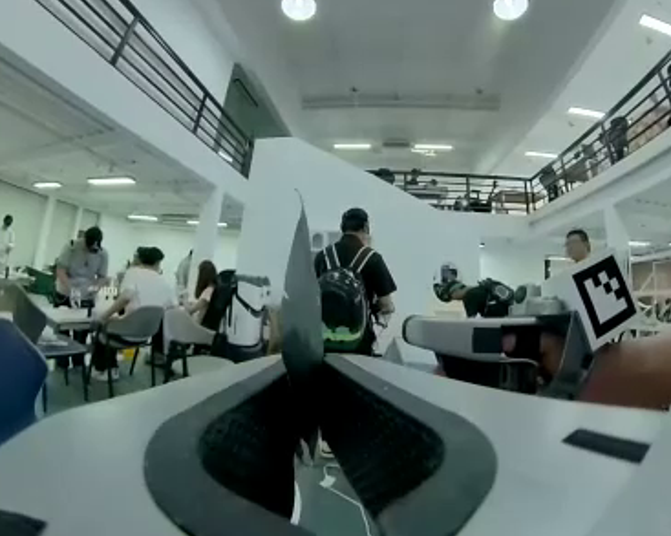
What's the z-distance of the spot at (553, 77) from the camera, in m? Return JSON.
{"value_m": 4.49}

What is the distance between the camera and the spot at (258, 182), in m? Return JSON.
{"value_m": 5.03}

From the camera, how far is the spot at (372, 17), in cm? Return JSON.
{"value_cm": 398}

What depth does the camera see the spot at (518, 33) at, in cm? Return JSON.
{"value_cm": 374}

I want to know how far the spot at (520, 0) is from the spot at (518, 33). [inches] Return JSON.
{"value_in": 59}

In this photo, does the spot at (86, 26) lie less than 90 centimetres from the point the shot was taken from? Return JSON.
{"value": false}

